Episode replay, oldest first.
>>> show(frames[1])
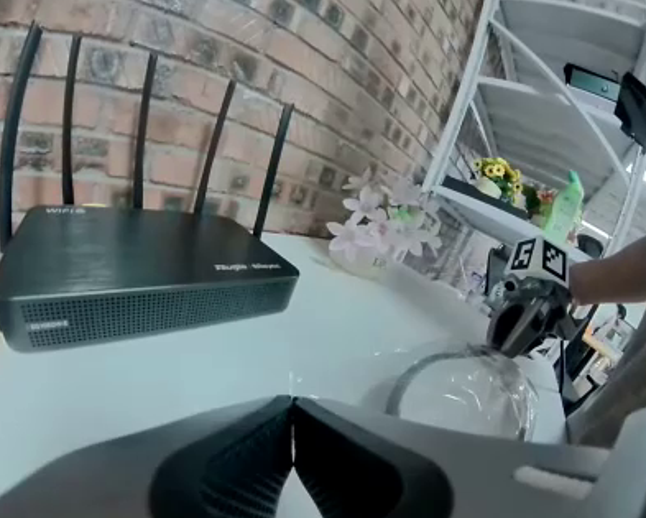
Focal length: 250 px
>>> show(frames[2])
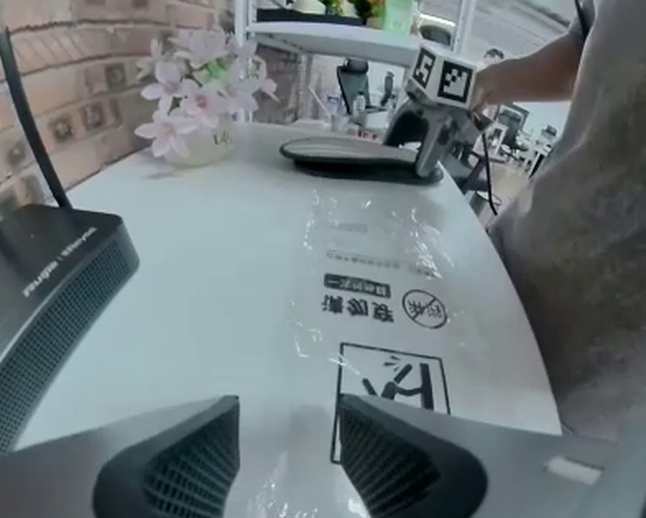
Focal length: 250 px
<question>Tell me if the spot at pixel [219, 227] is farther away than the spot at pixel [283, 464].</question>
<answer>yes</answer>
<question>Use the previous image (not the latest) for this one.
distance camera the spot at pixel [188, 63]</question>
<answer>269 mm</answer>
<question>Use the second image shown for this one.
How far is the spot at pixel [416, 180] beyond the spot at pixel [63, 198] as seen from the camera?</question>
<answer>250 mm</answer>
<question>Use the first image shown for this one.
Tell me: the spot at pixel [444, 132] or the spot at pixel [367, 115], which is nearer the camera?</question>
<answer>the spot at pixel [367, 115]</answer>
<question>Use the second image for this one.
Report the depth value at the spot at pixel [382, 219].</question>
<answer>292 mm</answer>
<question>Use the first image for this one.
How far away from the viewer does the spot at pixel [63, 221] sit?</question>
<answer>156 mm</answer>
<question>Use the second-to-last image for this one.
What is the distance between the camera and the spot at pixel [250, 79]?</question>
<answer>342 mm</answer>
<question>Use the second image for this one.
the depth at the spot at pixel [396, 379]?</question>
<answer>147 mm</answer>
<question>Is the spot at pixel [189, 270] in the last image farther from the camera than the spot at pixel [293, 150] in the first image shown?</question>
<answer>no</answer>
